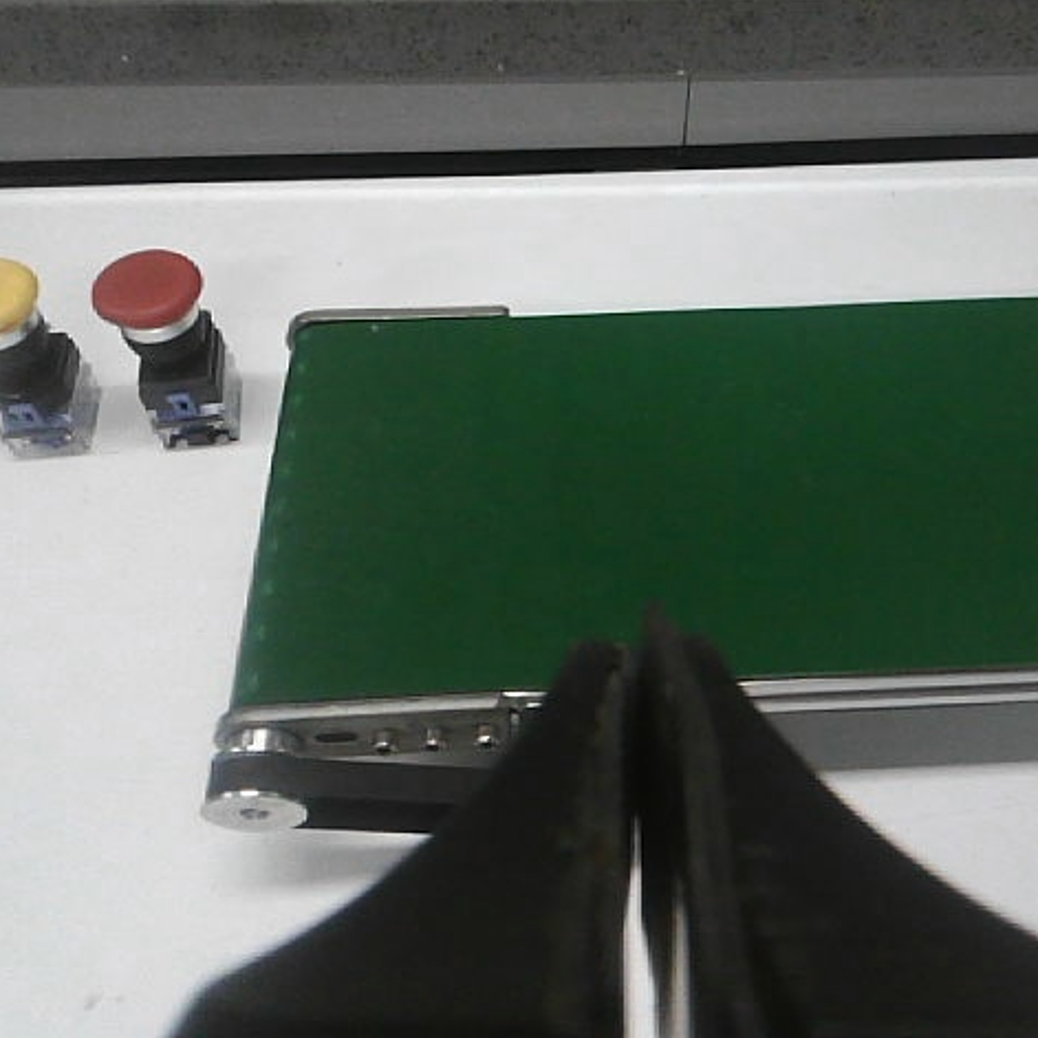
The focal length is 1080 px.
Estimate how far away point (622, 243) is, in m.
0.53
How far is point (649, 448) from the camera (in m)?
0.36
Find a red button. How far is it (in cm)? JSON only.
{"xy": [148, 289], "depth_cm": 39.2}
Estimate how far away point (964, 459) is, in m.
0.36
